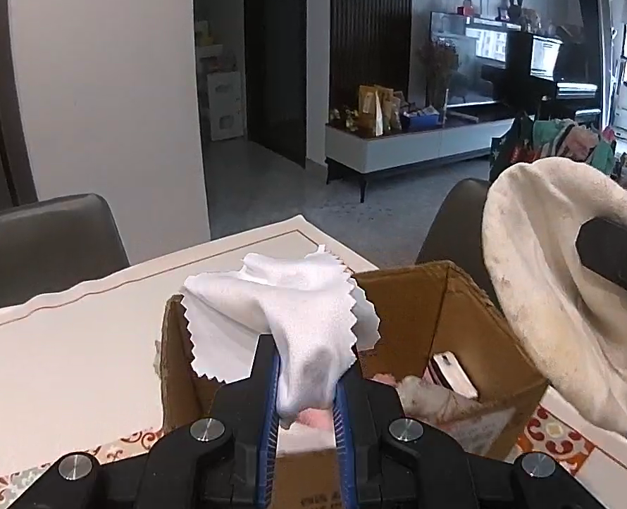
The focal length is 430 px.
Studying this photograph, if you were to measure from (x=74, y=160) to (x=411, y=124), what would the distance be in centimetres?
192.6

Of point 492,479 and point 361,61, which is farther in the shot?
point 361,61

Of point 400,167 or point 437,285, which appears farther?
point 400,167

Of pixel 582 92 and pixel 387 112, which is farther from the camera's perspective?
pixel 582 92

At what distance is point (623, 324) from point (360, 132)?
93.23 inches

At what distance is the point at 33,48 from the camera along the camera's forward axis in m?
0.95

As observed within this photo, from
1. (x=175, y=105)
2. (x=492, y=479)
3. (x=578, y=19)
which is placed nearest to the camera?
(x=492, y=479)

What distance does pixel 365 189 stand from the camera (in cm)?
262.7

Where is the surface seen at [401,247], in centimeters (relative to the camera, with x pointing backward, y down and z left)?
(-210.6, -3.3, -43.1)

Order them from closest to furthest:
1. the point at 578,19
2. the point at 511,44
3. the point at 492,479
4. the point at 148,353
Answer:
the point at 492,479 < the point at 148,353 < the point at 511,44 < the point at 578,19

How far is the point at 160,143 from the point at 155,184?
141mm

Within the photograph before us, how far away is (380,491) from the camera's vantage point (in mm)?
67

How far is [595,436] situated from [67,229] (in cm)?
71.4

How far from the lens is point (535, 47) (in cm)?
314.5

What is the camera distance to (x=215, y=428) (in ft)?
0.26

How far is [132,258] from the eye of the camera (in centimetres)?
144.4

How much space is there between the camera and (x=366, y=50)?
2.46 m

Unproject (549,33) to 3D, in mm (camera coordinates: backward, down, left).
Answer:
(-3328, -2102, -2296)

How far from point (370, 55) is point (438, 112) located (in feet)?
1.94

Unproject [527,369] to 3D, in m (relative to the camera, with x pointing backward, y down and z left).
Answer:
(-0.251, 0.076, -0.139)

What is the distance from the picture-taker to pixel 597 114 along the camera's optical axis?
338.4 cm

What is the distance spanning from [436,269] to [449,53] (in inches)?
108.27

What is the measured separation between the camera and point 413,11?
99.42 inches
